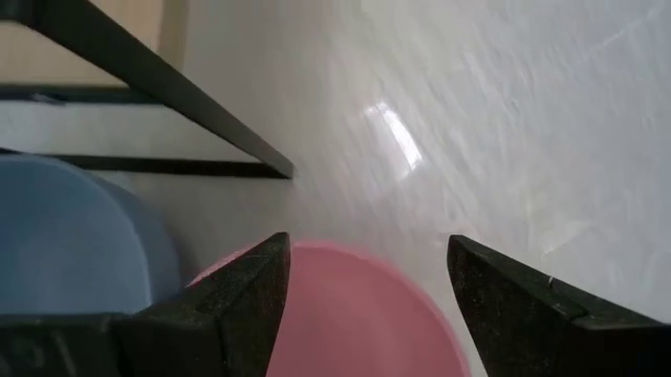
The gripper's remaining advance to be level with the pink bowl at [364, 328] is 7.2 cm.
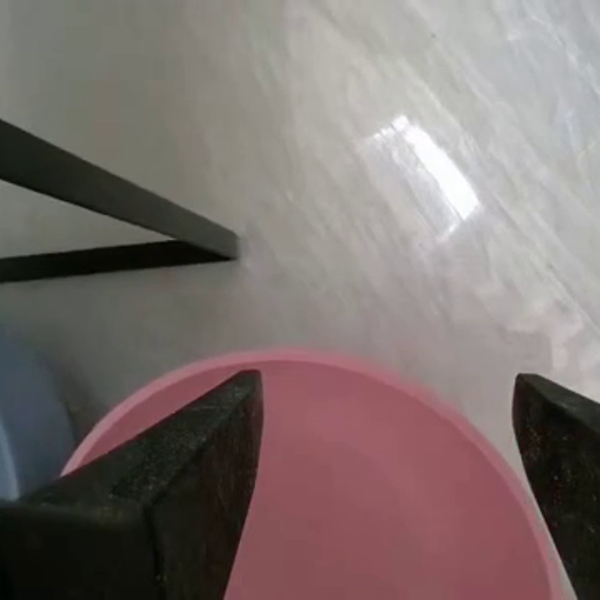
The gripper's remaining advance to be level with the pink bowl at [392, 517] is 7.2 cm.
